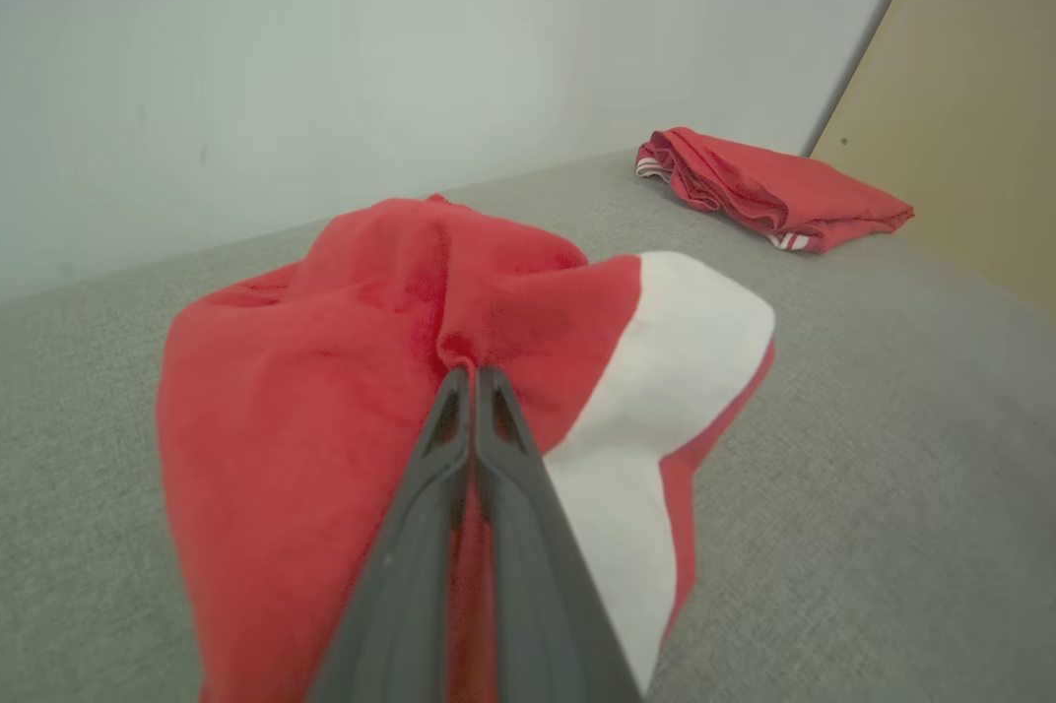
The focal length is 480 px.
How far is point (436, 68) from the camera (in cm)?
45.3
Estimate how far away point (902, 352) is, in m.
0.27
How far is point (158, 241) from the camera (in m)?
0.39
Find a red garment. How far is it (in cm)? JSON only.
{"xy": [783, 192], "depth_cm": 34.1}
